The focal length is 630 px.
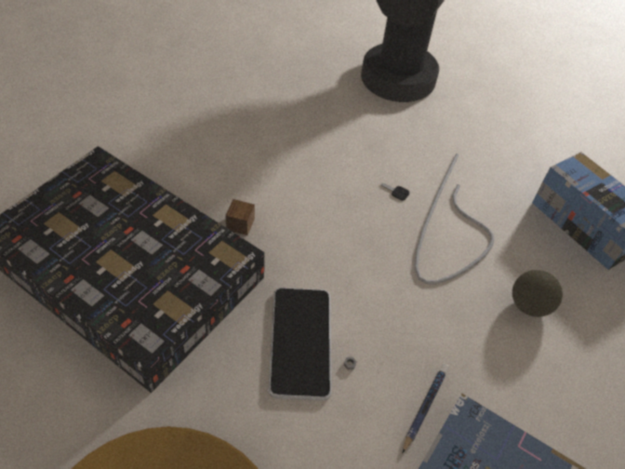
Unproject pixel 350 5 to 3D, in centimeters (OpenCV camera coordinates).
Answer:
(7.1, -43.7, 121.5)

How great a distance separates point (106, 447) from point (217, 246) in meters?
0.255

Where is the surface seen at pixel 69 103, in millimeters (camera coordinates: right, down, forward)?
(-384, -206, 983)

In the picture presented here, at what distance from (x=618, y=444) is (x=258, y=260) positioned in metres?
0.439

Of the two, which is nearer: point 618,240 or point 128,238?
point 128,238

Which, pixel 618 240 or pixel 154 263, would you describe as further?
pixel 618 240

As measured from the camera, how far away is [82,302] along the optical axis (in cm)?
69.2

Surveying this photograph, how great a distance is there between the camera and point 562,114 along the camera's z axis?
41.16 inches

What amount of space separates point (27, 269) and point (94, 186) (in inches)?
5.62

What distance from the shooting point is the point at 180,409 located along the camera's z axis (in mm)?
680

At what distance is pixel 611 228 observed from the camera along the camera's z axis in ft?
2.676

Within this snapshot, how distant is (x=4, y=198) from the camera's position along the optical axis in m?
0.850

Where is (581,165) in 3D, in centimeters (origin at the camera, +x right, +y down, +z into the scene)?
(35.8, -9.2, 86.6)

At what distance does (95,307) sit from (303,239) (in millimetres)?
284

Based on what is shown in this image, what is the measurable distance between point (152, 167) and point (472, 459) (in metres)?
0.568

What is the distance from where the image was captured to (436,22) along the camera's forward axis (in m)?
1.194

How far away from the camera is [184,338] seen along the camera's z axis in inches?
27.13

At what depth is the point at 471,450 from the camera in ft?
2.155

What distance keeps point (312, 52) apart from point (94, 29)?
39.2cm

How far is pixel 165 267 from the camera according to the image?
28.77 inches
